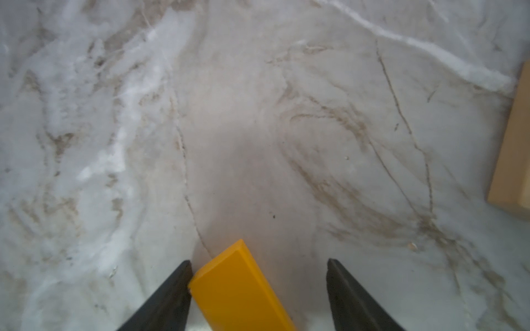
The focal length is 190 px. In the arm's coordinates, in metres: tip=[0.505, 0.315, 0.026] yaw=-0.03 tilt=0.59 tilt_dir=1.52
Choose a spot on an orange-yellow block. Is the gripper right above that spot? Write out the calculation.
Orange-yellow block: pixel (232, 293)
Spot straight below the gripper: (262, 267)
Error right in the picture ≈ -0.013 m
Error up in the picture ≈ -0.003 m
Picture right, in the arm's axes = (cos(yaw), sin(yaw)) = (cos(-0.03), sin(-0.03)) = (1.000, -0.030)
Picture up, in the arm's axes = (-sin(yaw), cos(yaw)) = (0.030, 1.000)
Move = error right · picture right + error up · picture up = -0.013 · (1.000, -0.030) + (-0.003) · (0.030, 1.000) = (-0.013, -0.003) m
Goal = tip + move = (0.505, 0.315) + (-0.013, -0.003) = (0.492, 0.312) m
Distance to move = √((-0.013)² + (-0.003)²) = 0.013 m
Lined up (within 0.02 m)? 0.013 < 0.02, so yes
